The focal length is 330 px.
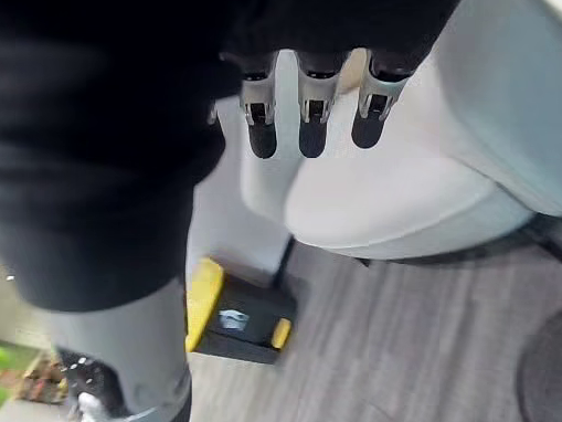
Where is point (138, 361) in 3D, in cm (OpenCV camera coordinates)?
(-5.9, 6.3, 13.8)

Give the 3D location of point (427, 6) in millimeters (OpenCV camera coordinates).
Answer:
(28, -38, 63)

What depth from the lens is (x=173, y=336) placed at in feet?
0.476

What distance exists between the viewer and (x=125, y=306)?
12.3 centimetres

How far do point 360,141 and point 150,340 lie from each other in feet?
0.526

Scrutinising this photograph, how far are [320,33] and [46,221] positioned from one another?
5.9 cm

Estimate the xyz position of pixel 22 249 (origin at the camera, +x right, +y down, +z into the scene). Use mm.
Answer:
(-49, 7, 64)

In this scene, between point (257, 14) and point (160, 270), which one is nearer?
point (257, 14)

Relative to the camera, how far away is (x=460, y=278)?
0.859m

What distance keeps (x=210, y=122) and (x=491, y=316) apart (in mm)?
944

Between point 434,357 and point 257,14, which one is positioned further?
point 434,357

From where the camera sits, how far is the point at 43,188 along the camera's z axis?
0.179 feet

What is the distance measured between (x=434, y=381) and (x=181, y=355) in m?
0.912

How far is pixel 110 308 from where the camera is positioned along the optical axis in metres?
0.121

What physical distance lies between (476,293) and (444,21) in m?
0.927

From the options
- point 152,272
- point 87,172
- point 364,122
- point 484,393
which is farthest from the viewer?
point 484,393

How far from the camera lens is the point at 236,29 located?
0.179ft

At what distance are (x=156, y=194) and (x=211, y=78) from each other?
0.92 inches

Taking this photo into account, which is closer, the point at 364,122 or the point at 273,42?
the point at 273,42

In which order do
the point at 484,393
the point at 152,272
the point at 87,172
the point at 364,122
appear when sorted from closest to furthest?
1. the point at 87,172
2. the point at 152,272
3. the point at 364,122
4. the point at 484,393

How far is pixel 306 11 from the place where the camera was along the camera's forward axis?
0.058m

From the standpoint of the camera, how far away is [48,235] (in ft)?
0.201

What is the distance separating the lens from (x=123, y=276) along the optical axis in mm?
114
